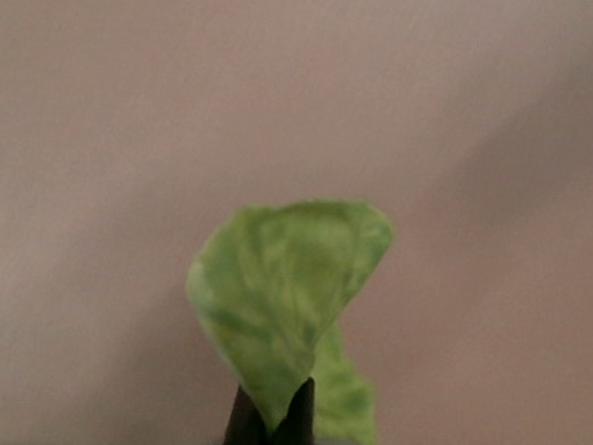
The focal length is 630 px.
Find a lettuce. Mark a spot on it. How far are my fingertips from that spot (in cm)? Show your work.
Where the fingertips would meet: at (276, 407), depth ≈ 16.4 cm
Lettuce: at (284, 307), depth ≈ 16.5 cm
Forward = object depth - fingertip depth = 16.5 - 16.4 = 0.1 cm
Right of the fingertips ≈ 0.2 cm
Down from the fingertips ≈ -2.6 cm
Total distance = √(forward² + right² + down²) = √(0.1² + 0.2² + (-2.6)²) = 2.6 cm
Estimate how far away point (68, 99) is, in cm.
27.6
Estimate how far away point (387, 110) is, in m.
0.277
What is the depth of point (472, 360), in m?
0.294
